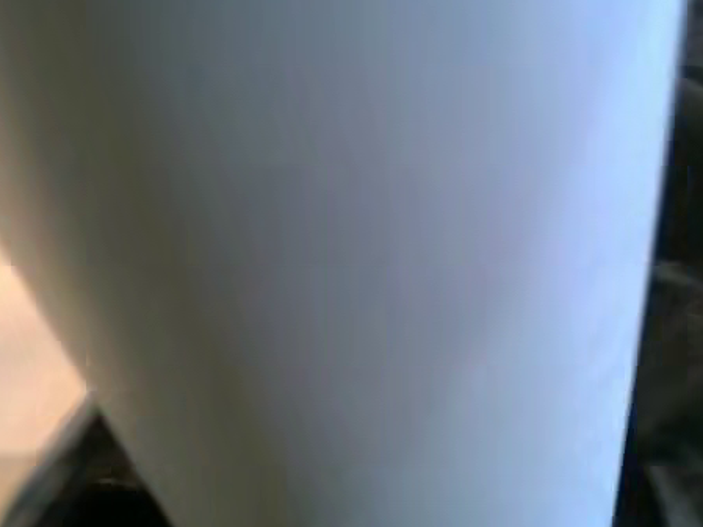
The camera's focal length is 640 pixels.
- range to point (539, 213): 0.05 m.
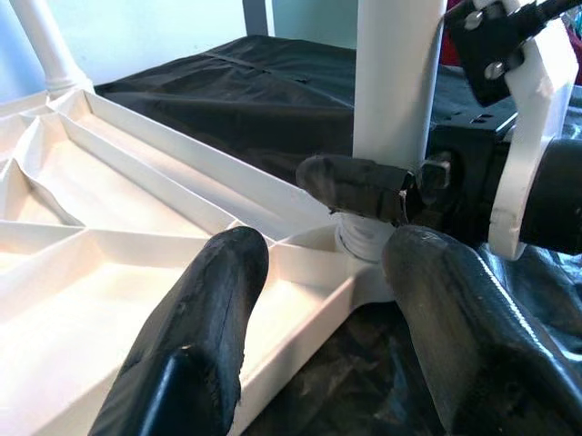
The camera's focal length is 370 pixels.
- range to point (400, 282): 0.09 m.
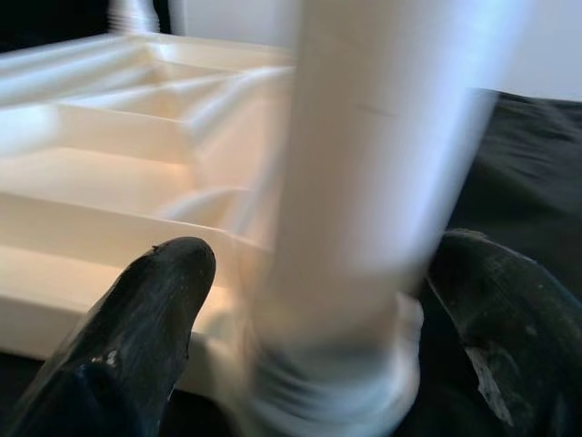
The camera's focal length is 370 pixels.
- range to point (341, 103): 0.06 m.
